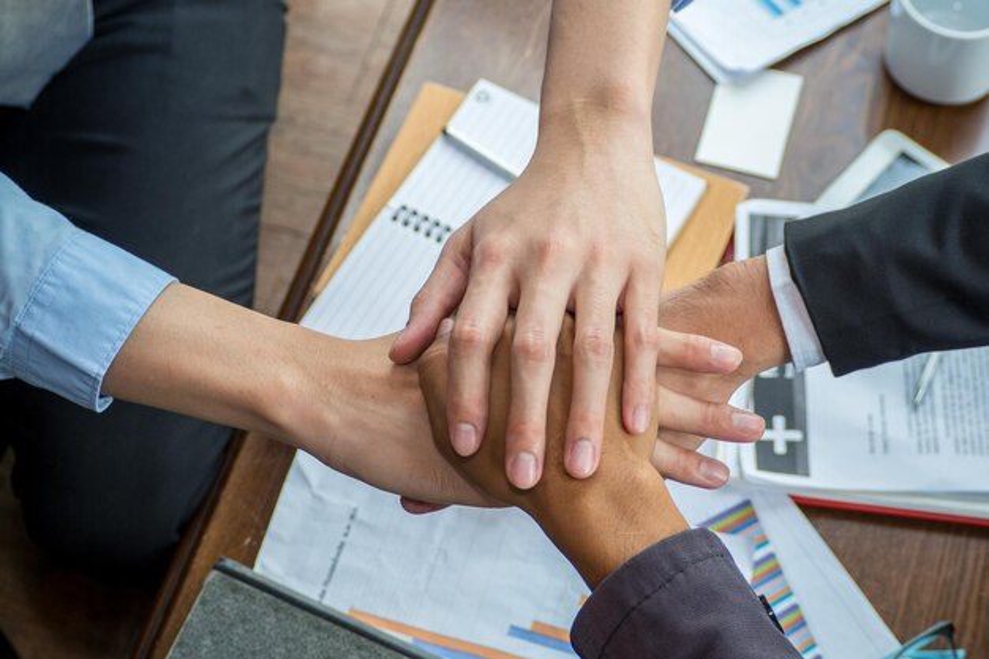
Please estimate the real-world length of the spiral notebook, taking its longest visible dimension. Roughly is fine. 0.3 m end to end.
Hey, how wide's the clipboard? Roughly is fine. About 0.2 m.
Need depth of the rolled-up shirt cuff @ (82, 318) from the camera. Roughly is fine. Depth: 1.2 m.
